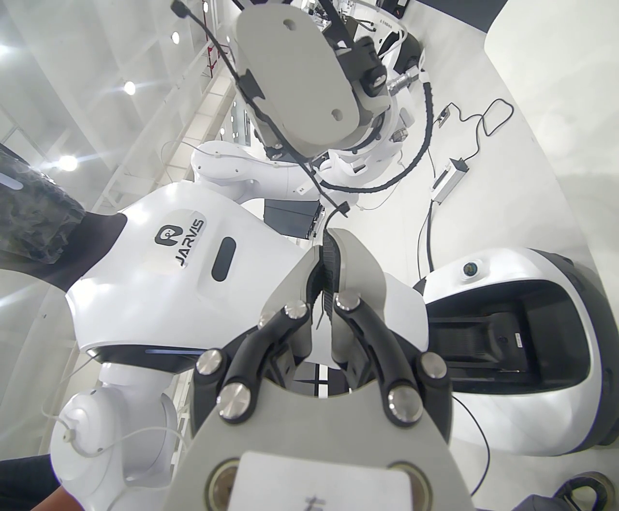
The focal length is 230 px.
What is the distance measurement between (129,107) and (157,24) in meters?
1.700

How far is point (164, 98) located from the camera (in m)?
4.534

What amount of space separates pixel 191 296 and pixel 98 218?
210mm

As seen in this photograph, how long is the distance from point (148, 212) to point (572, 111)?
0.594 m

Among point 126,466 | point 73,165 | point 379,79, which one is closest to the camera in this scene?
point 379,79

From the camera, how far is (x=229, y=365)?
69mm

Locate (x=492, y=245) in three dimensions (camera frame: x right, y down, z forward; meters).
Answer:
(0.812, -0.004, 1.077)

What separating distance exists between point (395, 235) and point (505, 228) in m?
0.943

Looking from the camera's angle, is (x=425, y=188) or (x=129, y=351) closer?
(x=129, y=351)

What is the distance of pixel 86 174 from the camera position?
317.0cm

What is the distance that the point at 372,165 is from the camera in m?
0.304

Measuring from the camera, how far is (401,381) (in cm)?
6.1

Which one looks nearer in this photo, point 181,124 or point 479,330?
point 479,330

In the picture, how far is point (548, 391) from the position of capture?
509 mm

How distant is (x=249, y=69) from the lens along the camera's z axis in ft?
0.258

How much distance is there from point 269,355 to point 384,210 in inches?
90.47

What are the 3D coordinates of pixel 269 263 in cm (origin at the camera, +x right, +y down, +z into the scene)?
(-7.9, 2.9, 38.2)

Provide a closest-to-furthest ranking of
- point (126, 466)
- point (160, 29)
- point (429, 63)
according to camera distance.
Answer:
point (126, 466), point (429, 63), point (160, 29)

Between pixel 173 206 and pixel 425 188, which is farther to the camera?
pixel 425 188

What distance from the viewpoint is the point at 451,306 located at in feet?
2.700

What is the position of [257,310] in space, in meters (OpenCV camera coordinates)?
(-0.091, 0.098, 0.347)

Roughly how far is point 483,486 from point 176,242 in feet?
4.355

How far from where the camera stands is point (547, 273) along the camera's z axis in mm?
562
